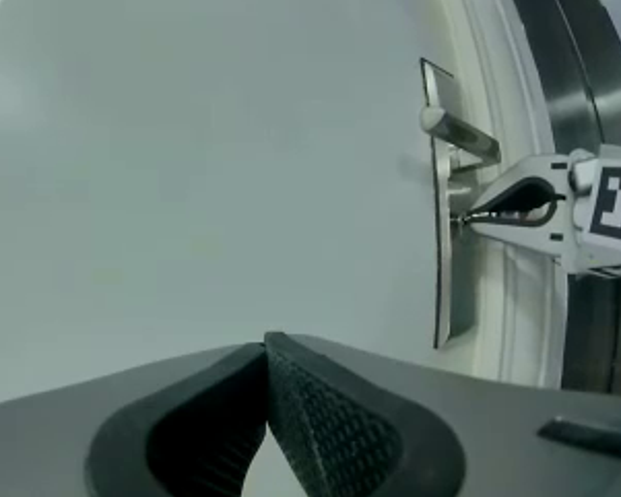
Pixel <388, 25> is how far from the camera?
Depth: 311 millimeters.
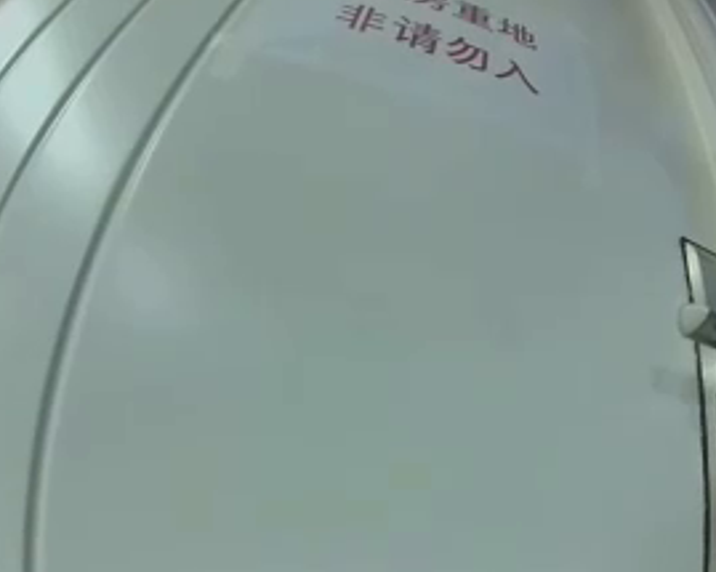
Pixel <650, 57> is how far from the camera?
Depth: 459 millimeters.
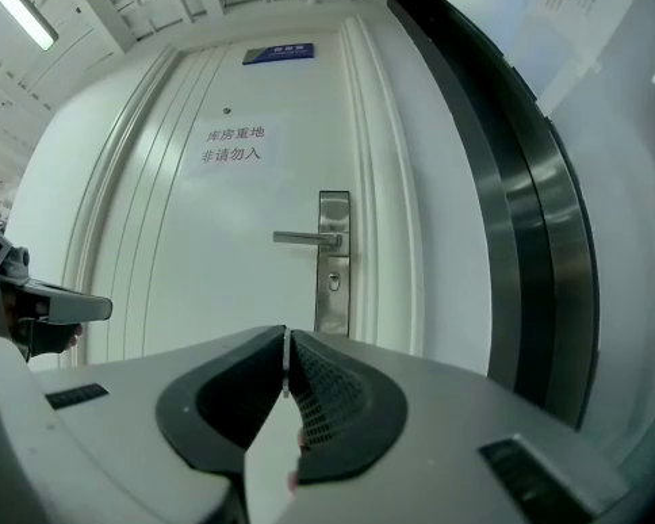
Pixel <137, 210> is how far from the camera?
Depth: 445 millimeters.
